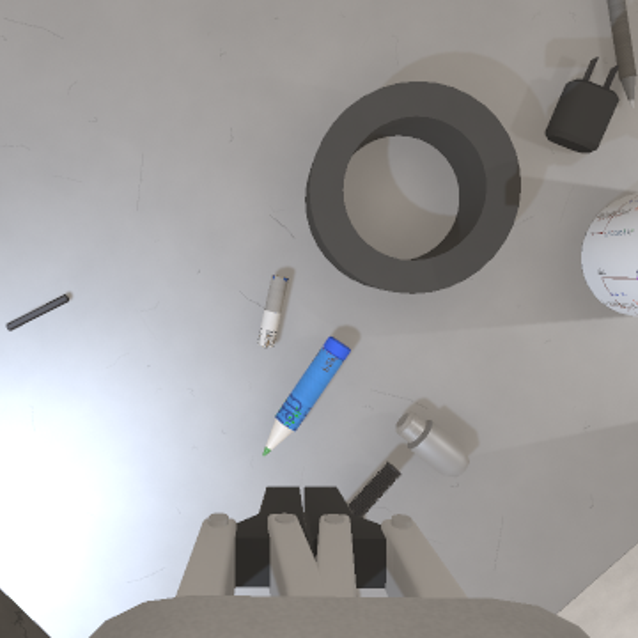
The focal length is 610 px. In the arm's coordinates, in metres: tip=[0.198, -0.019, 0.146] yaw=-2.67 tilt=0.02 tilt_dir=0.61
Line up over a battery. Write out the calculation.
Battery: pixel (272, 311)
Spot straight below the gripper: (286, 370)
Error right in the image ≈ -0.009 m
Error up in the image ≈ 0.039 m
Image right, in the arm's axes = (cos(yaw), sin(yaw)) = (cos(-2.67), sin(-2.67)) = (-0.891, -0.454)
Image up, in the arm's axes = (-sin(yaw), cos(yaw)) = (0.454, -0.891)
Move = error right × image right + error up × image up = -0.009 × (-0.891, -0.454) + 0.039 × (0.454, -0.891) = (0.026, -0.031) m
New position = tip + move = (0.198, -0.019) + (0.026, -0.031) = (0.224, -0.050) m
Length of the move = √(0.026² + (-0.031)²) = 0.040 m
Lined up to begin with (within 0.02 m)? 0.040 ≥ 0.02, so no
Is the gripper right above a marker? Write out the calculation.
Marker: pixel (307, 390)
Spot straight below the gripper: (286, 370)
Error right in the image ≈ 0.012 m
Error up in the image ≈ -0.009 m
Image right, in the arm's axes = (cos(yaw), sin(yaw)) = (cos(-2.67), sin(-2.67)) = (-0.891, -0.454)
Image up, in the arm's axes = (-sin(yaw), cos(yaw)) = (0.454, -0.891)
Move = error right × image right + error up × image up = 0.012 × (-0.891, -0.454) + (-0.009) × (0.454, -0.891) = (-0.015, 0.003) m
New position = tip + move = (0.198, -0.019) + (-0.015, 0.003) = (0.183, -0.016) m
Length of the move = √((-0.015)² + 0.003²) = 0.015 m
Lined up (within 0.02 m)? 0.015 < 0.02, so yes
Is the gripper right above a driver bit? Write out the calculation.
Driver bit: pixel (38, 312)
Spot straight below the gripper: (286, 370)
Error right in the image ≈ -0.156 m
Error up in the image ≈ 0.037 m
Image right, in the arm's axes = (cos(yaw), sin(yaw)) = (cos(-2.67), sin(-2.67)) = (-0.891, -0.454)
Image up, in the arm's axes = (-sin(yaw), cos(yaw)) = (0.454, -0.891)
Move = error right × image right + error up × image up = -0.156 × (-0.891, -0.454) + 0.037 × (0.454, -0.891) = (0.156, 0.038) m
New position = tip + move = (0.198, -0.019) + (0.156, 0.038) = (0.354, 0.019) m
Length of the move = √(0.156² + 0.038²) = 0.161 m
Lined up (within 0.02 m)? 0.161 ≥ 0.02, so no
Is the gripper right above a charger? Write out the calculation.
Charger: pixel (583, 112)
Spot straight below the gripper: (286, 370)
Error right in the image ≈ 0.169 m
Error up in the image ≈ 0.153 m
Image right, in the arm's axes = (cos(yaw), sin(yaw)) = (cos(-2.67), sin(-2.67)) = (-0.891, -0.454)
Image up, in the arm's axes = (-sin(yaw), cos(yaw)) = (0.454, -0.891)
Move = error right × image right + error up × image up = 0.169 × (-0.891, -0.454) + 0.153 × (0.454, -0.891) = (-0.081, -0.213) m
New position = tip + move = (0.198, -0.019) + (-0.081, -0.213) = (0.117, -0.232) m
Length of the move = √((-0.081)² + (-0.213)²) = 0.228 m
Lined up (within 0.02 m)? 0.228 ≥ 0.02, so no
